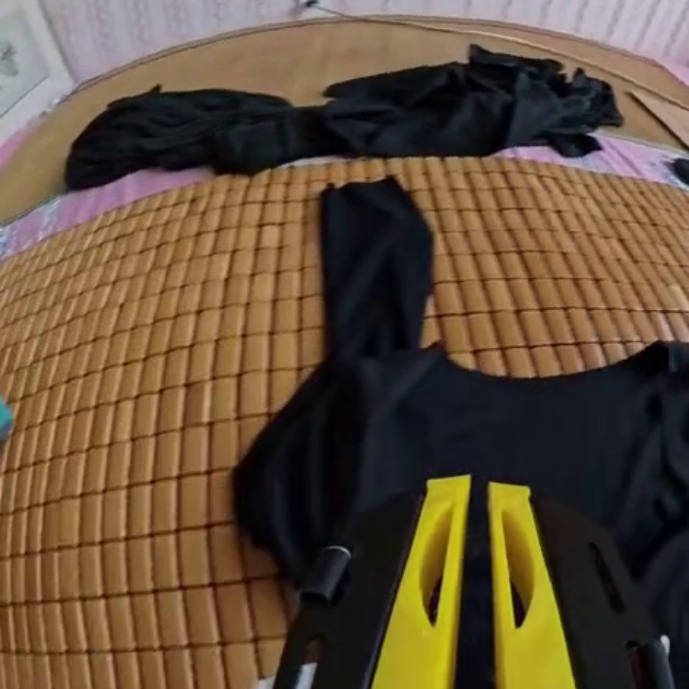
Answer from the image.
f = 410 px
I'm trying to figure out if the point at (x=410, y=266) or the point at (x=458, y=125) is closer to the camera. Which?
Answer: point at (x=410, y=266)
I'm trying to figure out if the point at (x=632, y=531) or the point at (x=443, y=122) is closer to the camera. Which?
Answer: point at (x=632, y=531)
I'm trying to figure out if the point at (x=610, y=201) or the point at (x=404, y=443) is closer to the camera. Which?
Answer: point at (x=404, y=443)
